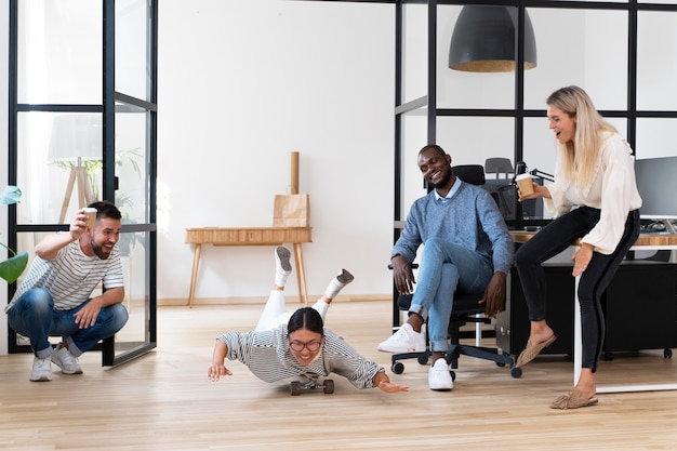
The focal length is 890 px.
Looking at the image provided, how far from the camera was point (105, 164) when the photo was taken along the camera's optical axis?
4.55 m

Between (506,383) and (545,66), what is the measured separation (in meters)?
1.96

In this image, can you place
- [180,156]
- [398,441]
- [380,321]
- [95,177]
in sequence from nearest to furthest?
[398,441] < [95,177] < [380,321] < [180,156]

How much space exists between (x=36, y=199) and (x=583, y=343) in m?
3.14

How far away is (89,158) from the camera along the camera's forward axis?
5.01 metres

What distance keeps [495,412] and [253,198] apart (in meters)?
5.03

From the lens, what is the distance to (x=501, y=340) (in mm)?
4840

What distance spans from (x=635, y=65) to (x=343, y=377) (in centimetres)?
258

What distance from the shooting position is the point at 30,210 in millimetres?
5121

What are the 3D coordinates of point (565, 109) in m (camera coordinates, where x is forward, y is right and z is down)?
(3.71, 0.94, -0.48)

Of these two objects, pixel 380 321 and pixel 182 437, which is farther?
pixel 380 321

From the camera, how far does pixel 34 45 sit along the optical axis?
5117mm

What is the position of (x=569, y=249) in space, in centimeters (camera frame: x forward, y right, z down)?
(529, 137, 14)

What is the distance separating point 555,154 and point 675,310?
1.09 meters

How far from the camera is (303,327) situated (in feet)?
11.8

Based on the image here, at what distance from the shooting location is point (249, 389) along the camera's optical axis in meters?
4.05

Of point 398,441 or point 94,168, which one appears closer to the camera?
point 398,441

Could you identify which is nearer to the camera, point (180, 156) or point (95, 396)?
point (95, 396)

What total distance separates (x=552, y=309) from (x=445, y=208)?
83cm

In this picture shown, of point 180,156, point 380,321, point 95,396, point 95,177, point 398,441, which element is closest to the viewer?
point 398,441

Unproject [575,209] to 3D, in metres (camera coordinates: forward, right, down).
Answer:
(3.94, 1.05, -0.07)

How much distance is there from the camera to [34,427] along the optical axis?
10.9 feet

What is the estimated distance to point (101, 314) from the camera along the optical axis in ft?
14.8
